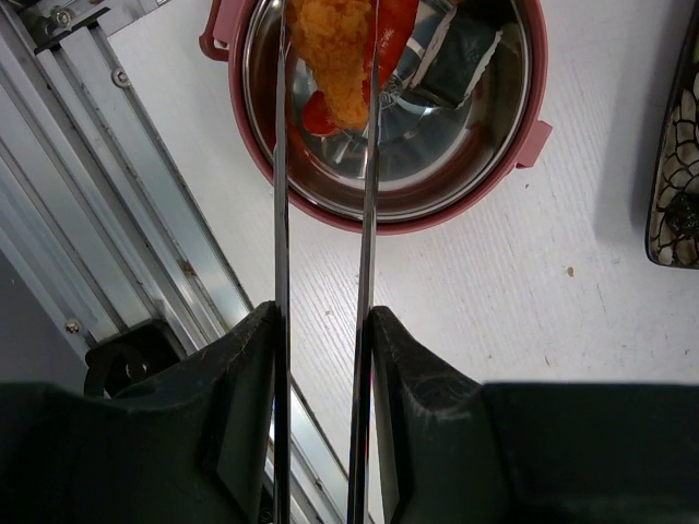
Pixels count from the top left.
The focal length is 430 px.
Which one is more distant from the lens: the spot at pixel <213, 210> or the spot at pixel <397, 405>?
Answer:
the spot at pixel <213, 210>
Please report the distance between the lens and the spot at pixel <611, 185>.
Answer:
0.265 m
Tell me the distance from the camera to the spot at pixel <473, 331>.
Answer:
0.301 m
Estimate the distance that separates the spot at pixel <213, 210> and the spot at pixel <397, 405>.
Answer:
0.236 m
